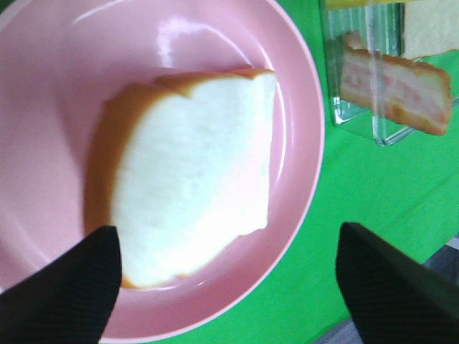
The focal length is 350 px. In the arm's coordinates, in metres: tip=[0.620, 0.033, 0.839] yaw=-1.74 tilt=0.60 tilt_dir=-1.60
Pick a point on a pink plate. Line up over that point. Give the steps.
Pink plate: pixel (70, 53)
Going straight down, the gripper lands at: (156, 193)
Error right in the picture: about -0.024 m
Error up in the picture: about 0.063 m
Picture right, in the arm's axes = (cos(yaw), sin(yaw)) = (cos(-1.74), sin(-1.74)) = (-0.168, -0.986)
Picture up, in the arm's axes = (-sin(yaw), cos(yaw)) = (0.986, -0.168)
Move = error right * picture right + error up * picture up = -0.024 * (-0.168, -0.986) + 0.063 * (0.986, -0.168) = (0.066, 0.013) m
Goal = tip + move = (0.620, 0.033) + (0.066, 0.013) = (0.686, 0.046) m
Length of the move = sqrt(0.066^2 + 0.013^2) = 0.067 m
Lined up to begin with (within 0.02 m)? 0.067 >= 0.02, so no
